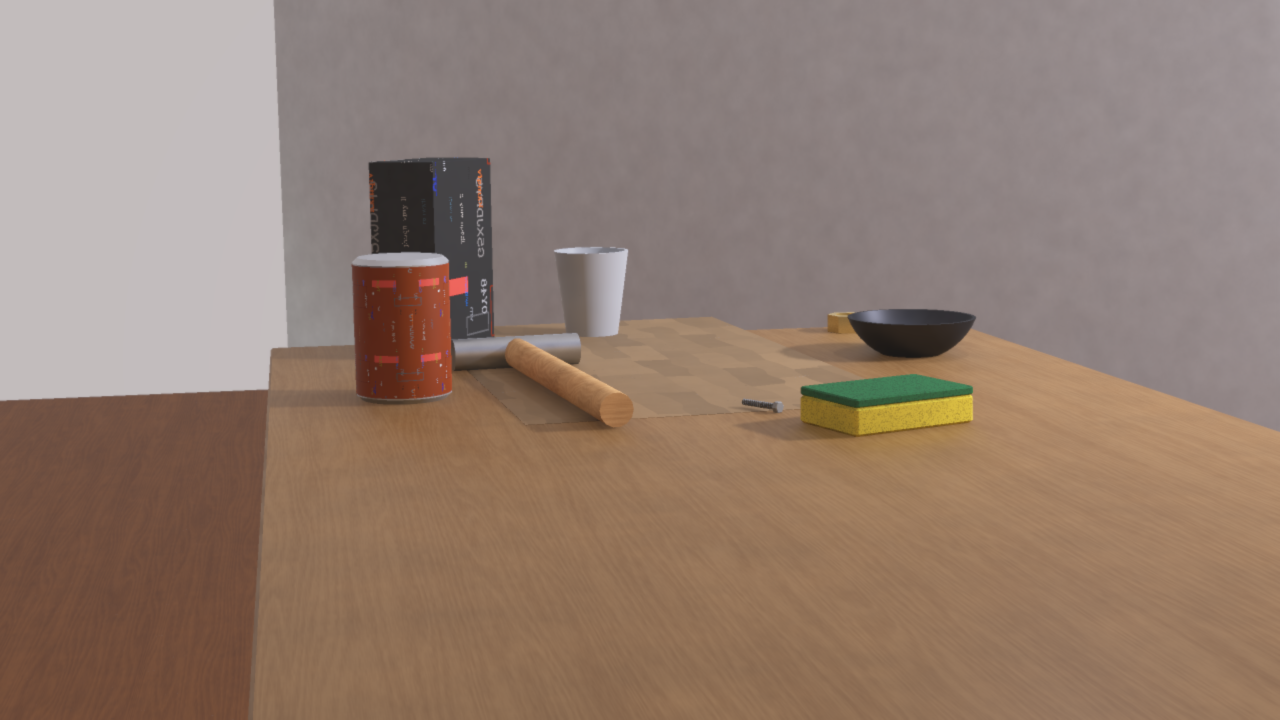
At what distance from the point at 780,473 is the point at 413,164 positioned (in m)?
0.591

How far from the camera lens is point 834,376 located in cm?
144.0

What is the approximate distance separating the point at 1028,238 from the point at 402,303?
2962mm

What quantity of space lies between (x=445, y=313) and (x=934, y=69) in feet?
10.039

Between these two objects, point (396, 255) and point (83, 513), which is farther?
point (83, 513)

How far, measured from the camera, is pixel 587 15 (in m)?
5.077

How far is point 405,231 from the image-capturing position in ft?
5.075

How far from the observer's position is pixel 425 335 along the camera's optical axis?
52.22 inches

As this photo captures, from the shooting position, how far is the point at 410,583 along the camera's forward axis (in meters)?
0.841

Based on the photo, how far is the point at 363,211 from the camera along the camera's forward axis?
6.012 meters

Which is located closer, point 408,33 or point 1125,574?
point 1125,574

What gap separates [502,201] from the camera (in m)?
5.455

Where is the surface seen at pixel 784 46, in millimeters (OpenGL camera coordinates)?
(375, 814, -4542)

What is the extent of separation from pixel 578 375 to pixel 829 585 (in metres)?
0.499

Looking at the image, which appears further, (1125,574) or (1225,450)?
(1225,450)

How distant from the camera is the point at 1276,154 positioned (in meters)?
3.602

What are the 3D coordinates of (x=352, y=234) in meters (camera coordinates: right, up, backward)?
(-0.998, 0.436, -6.075)
